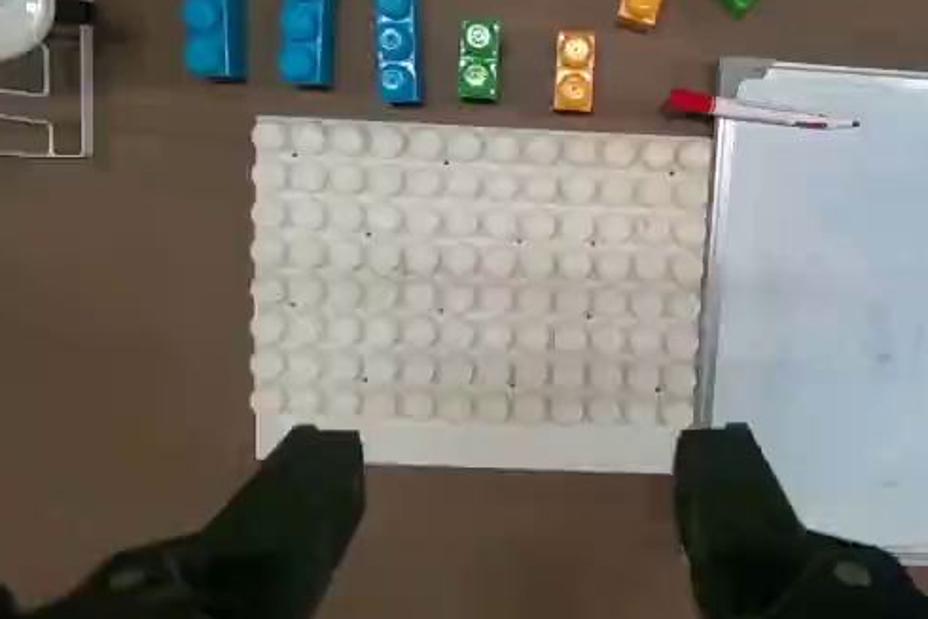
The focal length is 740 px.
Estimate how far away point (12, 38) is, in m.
0.488
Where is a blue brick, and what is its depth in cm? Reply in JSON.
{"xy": [398, 36], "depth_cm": 57.3}
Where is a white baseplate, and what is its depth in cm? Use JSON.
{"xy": [478, 292], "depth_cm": 61.2}
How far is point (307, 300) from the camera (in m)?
0.606
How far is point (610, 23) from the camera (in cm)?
62.8
